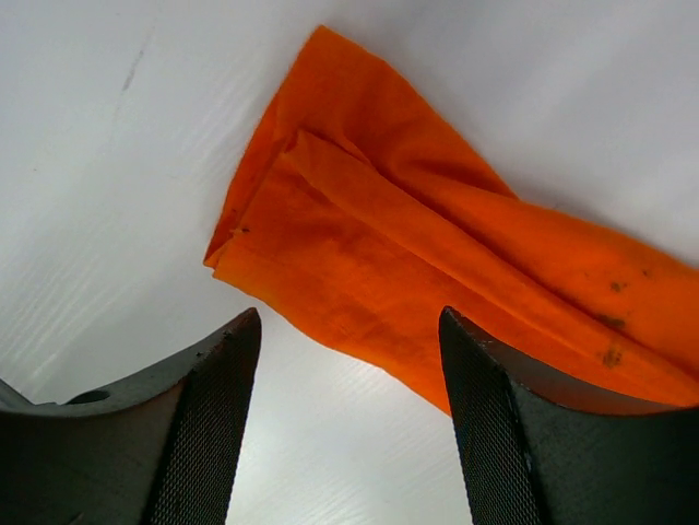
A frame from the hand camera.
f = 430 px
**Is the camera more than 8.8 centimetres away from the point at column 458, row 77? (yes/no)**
yes

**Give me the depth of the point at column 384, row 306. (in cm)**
about 21.4 centimetres

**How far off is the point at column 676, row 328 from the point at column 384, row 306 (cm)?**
about 14.8 centimetres

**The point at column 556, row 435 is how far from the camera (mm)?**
about 64 millimetres

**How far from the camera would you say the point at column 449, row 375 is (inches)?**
about 5.3 inches

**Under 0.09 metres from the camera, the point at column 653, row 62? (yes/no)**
no

